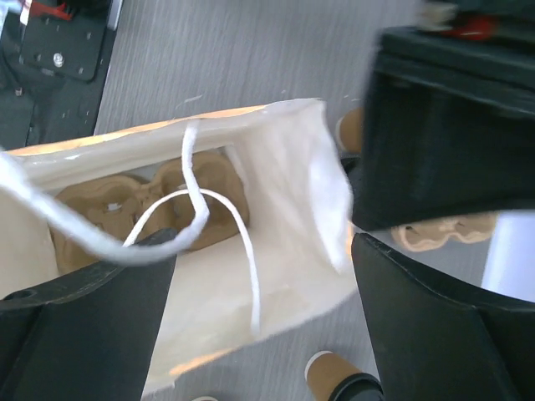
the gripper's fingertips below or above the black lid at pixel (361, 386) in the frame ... above
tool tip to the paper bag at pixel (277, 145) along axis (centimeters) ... 10.5
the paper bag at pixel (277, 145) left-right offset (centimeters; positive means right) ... 0.9
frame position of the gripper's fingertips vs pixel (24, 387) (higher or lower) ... higher
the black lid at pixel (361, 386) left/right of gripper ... right
